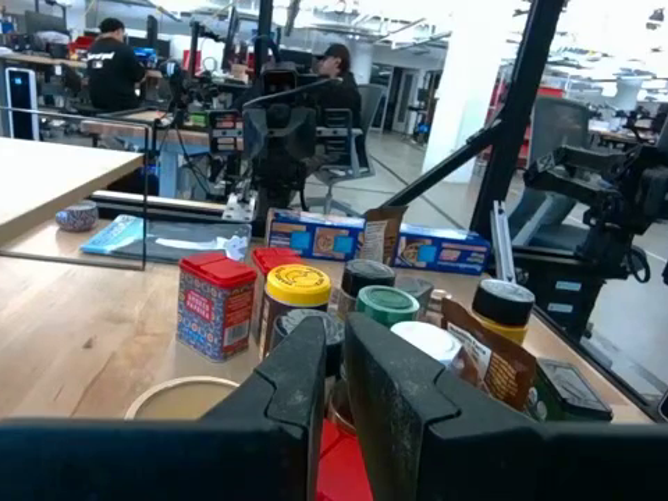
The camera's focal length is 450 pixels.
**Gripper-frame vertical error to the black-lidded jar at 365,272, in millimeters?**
down by 87 mm

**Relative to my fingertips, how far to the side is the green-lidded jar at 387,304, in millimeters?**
right by 56 mm

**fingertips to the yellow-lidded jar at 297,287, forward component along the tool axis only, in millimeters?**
199 mm

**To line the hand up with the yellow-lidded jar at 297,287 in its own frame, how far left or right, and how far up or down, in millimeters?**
left by 8 mm / down by 77 mm

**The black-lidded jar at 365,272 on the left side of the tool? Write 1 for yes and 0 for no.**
0

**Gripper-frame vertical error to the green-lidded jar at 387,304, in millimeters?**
down by 86 mm

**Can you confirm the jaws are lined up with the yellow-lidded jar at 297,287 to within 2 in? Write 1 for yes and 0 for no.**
0

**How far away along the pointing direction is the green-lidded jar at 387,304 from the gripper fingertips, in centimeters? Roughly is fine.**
19 cm

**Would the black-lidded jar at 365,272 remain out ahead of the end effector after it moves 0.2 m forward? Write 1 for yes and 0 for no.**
1

